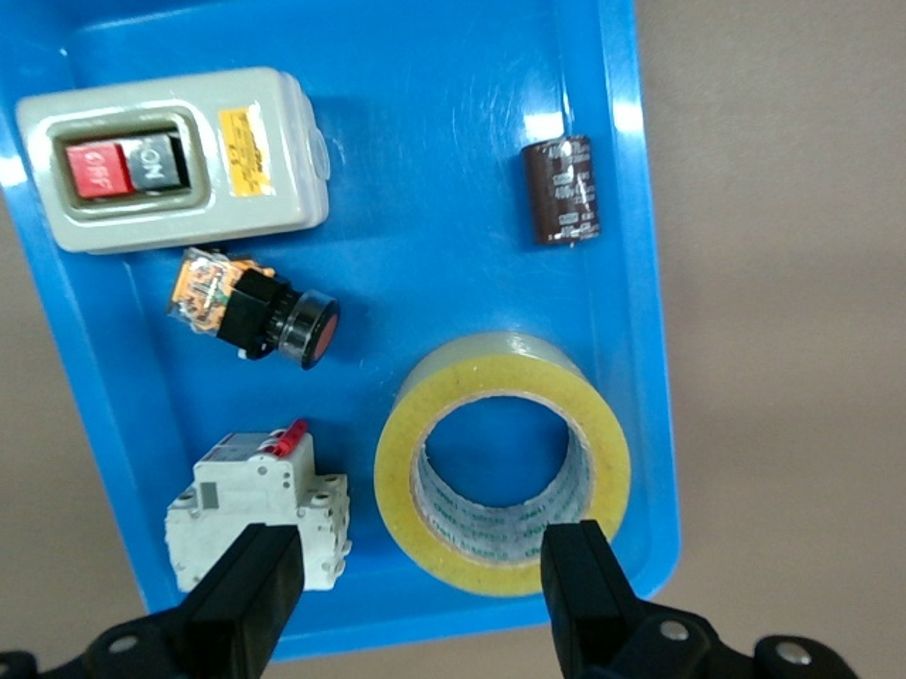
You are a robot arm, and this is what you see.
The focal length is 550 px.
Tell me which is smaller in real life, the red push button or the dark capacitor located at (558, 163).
The red push button

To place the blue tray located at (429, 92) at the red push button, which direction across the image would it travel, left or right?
Left

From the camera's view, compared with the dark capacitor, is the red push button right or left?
Left

